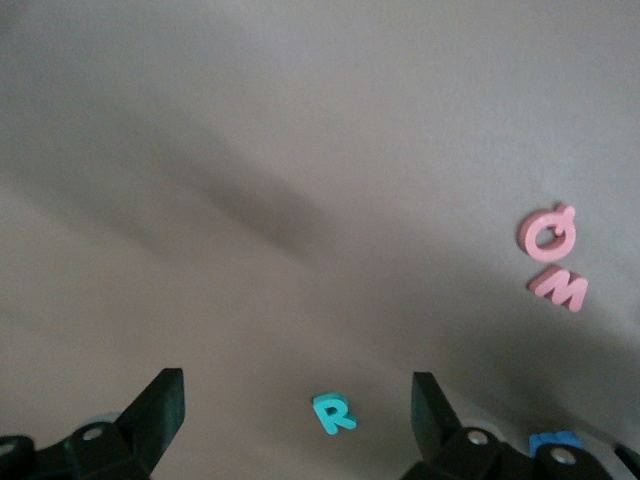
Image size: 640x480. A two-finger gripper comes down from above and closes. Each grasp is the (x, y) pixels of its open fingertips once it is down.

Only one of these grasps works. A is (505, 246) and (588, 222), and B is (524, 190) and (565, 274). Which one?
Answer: A

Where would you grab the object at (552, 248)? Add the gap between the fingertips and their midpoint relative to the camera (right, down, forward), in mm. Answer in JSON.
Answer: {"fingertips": [[494, 227], [597, 239]], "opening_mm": 68, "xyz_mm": [145, -7, 251]}

